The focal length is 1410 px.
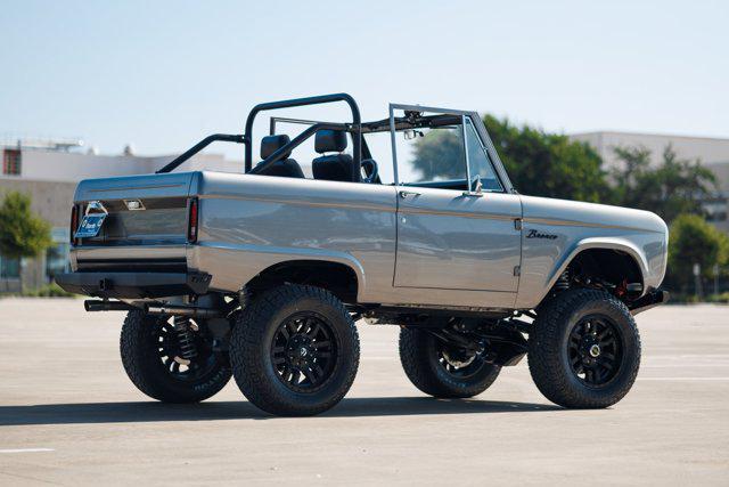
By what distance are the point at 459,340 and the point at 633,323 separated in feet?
4.65

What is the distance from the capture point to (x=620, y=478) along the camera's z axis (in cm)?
698

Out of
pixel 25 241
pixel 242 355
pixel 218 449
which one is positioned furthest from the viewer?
pixel 25 241

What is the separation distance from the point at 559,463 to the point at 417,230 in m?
3.28

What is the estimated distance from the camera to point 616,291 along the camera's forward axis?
39.3 ft

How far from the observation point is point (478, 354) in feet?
40.5

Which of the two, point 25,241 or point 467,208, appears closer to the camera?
point 467,208

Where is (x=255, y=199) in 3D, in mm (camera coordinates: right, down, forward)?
(-739, -302, 9617)

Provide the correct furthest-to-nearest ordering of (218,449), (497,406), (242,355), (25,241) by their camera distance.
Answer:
(25,241) > (497,406) > (242,355) > (218,449)

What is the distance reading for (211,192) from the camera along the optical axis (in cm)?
944

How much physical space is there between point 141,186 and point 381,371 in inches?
258

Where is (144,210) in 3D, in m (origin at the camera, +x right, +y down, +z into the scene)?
(-1.54, -0.23, 9.89)

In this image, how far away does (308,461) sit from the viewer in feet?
24.3

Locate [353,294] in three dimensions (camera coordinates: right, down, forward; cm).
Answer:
(-8, 38, 1061)

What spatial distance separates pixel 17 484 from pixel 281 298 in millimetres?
3484

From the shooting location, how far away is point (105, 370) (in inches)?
598

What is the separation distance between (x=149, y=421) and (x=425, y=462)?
8.40 ft

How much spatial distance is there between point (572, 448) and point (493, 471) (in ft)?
3.88

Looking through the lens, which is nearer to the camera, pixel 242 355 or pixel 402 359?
pixel 242 355

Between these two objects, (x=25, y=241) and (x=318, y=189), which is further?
(x=25, y=241)

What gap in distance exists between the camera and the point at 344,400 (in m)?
11.5

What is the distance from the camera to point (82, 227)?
10.3m

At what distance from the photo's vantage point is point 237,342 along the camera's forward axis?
31.4 feet
